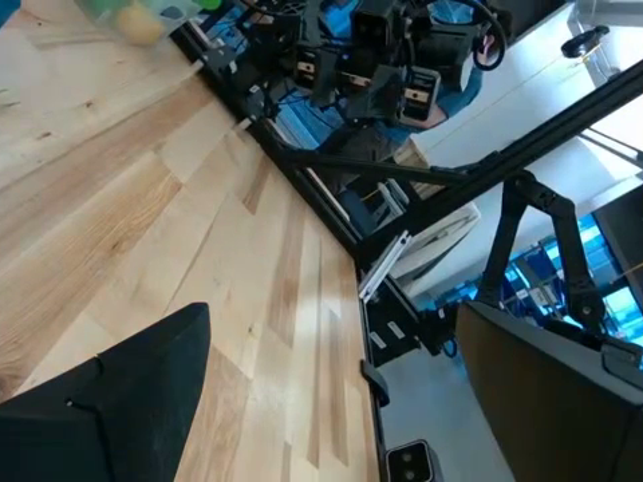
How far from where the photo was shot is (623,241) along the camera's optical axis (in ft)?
16.042

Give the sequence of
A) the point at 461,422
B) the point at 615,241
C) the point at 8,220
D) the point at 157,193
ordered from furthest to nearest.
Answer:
the point at 615,241
the point at 461,422
the point at 157,193
the point at 8,220

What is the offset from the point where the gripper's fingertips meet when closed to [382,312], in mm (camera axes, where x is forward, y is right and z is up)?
(727, 111, -117)

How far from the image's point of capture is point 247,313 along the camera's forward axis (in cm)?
38.4

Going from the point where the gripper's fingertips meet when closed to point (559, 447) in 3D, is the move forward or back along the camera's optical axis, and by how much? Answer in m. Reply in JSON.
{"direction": "back", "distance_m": 0.036}

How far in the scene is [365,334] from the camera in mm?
623

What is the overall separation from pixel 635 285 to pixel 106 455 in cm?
598.6

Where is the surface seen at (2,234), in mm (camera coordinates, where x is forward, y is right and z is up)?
(219, -168, 3)

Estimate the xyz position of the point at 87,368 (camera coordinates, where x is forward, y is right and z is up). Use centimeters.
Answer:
(6.7, -3.7, -2.1)

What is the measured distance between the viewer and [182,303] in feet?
1.035

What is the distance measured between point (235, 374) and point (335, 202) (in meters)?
0.519

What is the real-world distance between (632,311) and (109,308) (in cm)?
595.5

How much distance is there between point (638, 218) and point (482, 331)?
5836 millimetres

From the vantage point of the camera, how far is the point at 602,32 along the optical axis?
3.922 meters

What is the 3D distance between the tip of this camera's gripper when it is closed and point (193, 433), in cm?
19.3

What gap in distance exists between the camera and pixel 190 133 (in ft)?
1.624

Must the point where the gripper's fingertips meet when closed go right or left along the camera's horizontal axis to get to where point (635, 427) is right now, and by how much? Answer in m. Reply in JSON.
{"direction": "right", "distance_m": 0.037}

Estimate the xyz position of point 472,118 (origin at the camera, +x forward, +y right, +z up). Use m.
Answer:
(4.324, 1.471, 1.201)

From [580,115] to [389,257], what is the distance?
1.176 ft

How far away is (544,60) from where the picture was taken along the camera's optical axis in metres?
4.116

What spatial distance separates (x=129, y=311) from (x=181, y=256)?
8.7 centimetres

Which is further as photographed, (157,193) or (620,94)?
(620,94)

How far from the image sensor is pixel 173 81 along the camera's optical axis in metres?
0.537

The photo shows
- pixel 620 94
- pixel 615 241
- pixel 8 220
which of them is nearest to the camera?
pixel 8 220

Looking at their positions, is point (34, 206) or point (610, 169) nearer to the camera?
point (34, 206)

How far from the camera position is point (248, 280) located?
422mm

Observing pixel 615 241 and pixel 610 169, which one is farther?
pixel 615 241
